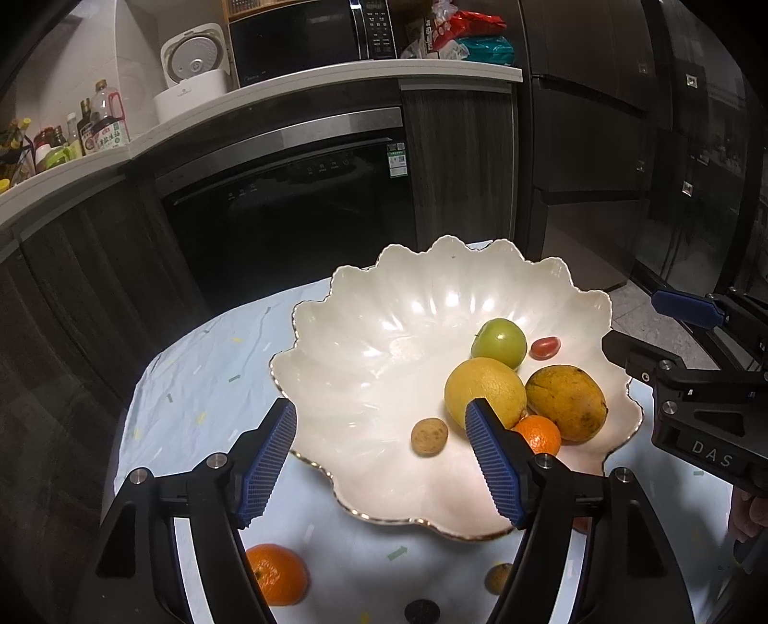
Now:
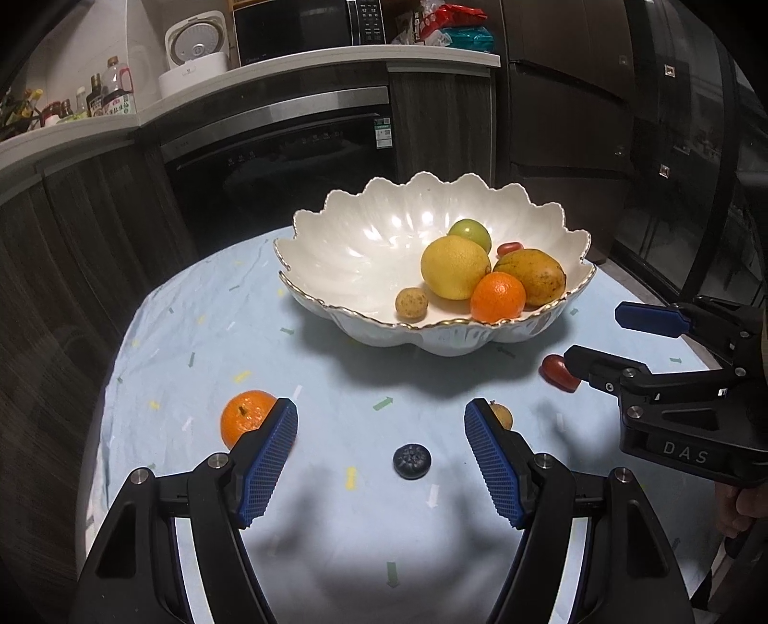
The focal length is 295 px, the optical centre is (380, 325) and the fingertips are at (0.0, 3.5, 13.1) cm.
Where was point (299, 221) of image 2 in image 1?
[299, 318]
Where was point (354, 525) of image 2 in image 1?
out of view
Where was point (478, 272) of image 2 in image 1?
[512, 418]
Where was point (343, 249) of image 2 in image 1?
[354, 345]
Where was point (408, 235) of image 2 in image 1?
[430, 321]
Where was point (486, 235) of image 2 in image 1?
[521, 341]
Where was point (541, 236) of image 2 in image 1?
[582, 329]
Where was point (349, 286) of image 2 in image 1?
[361, 401]
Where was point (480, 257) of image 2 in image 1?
[516, 397]
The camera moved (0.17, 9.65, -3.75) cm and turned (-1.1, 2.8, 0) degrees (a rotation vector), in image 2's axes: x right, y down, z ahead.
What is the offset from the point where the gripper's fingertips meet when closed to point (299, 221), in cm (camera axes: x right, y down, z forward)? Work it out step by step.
Match in image 1: (299, 318)
Lens distortion: too large to triangulate
Estimated depth ≈ 28.1 cm
Right of the camera ≈ -8.3 cm
Down from the camera ≈ -10.7 cm
From the fingertips = (right, down, depth) − fingertips = (-8.3, -10.7, 28.1) − (0.0, 3.5, 13.1) = (-8.3, -14.2, 15.0) cm
Would the fingertips close on that exact spot? no
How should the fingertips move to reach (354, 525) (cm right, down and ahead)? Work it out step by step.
Match in image 1: out of view, so can't triangulate
Estimated depth ≈ 13.4 cm
Right of the camera ≈ -1.4 cm
Down from the camera ≈ 10.9 cm
From the fingertips = (right, down, depth) − fingertips = (-1.4, 10.9, 13.4) − (0.0, 3.5, 13.1) = (-1.4, 7.4, 0.3) cm
Would the fingertips close on that exact spot? no
